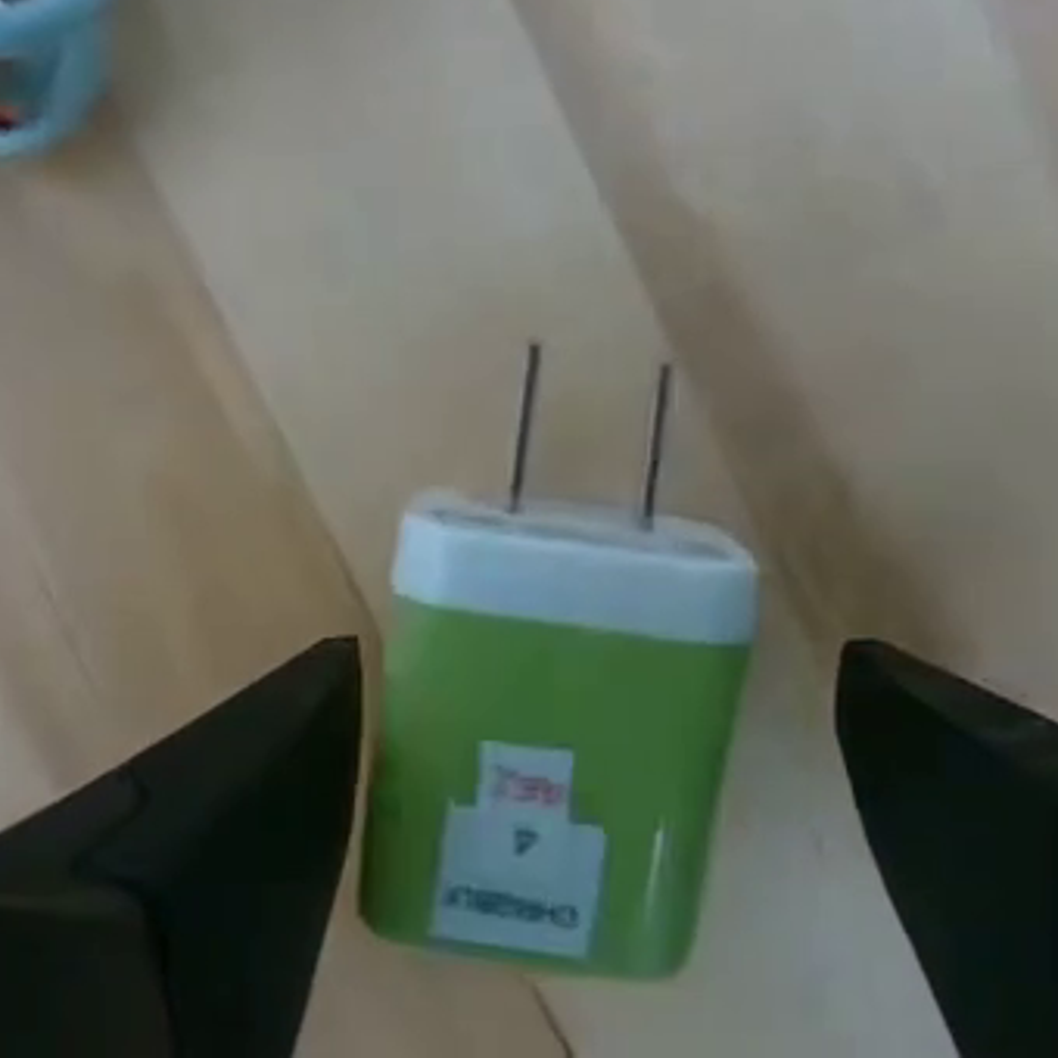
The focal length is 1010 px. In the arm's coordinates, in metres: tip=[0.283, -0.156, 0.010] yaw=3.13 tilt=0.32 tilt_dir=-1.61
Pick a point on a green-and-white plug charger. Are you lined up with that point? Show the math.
Green-and-white plug charger: pixel (552, 754)
Spot straight below the gripper: (606, 684)
Offset right in the picture ≈ -0.006 m
Offset up in the picture ≈ -0.003 m
Picture right, in the arm's axes = (cos(yaw), sin(yaw)) = (cos(3.13), sin(3.13)) = (-1.000, 0.012)
Picture up, in the arm's axes = (-sin(yaw), cos(yaw)) = (-0.012, -1.000)
Move = offset right * picture right + offset up * picture up = -0.006 * (-1.000, 0.012) + (-0.003) * (-0.012, -1.000) = (0.006, 0.003) m
Goal = tip + move = (0.283, -0.156) + (0.006, 0.003) = (0.289, -0.153) m
Length of the move = sqrt(0.006^2 + 0.003^2) = 0.007 m
Lined up (within 0.02 m)? 0.007 < 0.02, so yes
